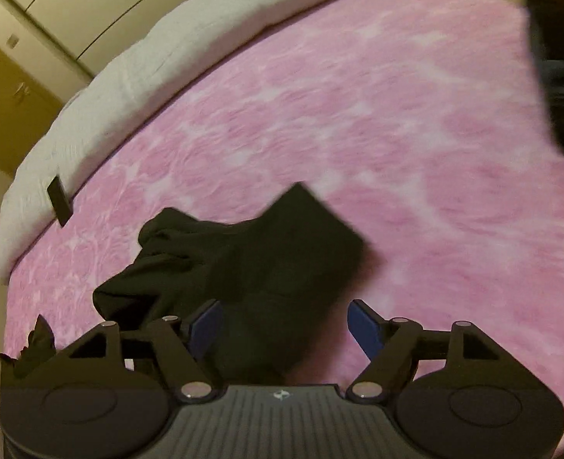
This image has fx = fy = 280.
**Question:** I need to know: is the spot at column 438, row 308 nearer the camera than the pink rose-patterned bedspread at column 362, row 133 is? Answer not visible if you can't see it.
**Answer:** Yes

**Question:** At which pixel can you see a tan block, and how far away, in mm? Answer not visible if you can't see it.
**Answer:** not visible

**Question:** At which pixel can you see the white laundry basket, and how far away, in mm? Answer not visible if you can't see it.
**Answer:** not visible

